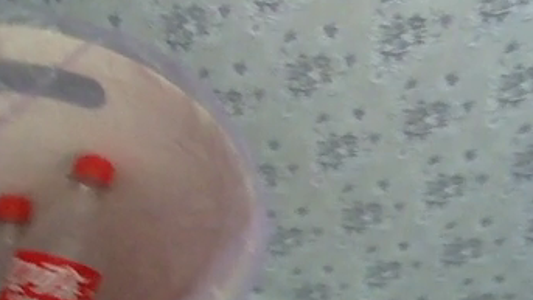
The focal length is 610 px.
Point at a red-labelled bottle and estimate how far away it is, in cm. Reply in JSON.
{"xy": [58, 266], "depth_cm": 41.1}
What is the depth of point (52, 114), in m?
0.459
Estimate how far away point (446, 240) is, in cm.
63.4
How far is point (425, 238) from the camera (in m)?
0.635
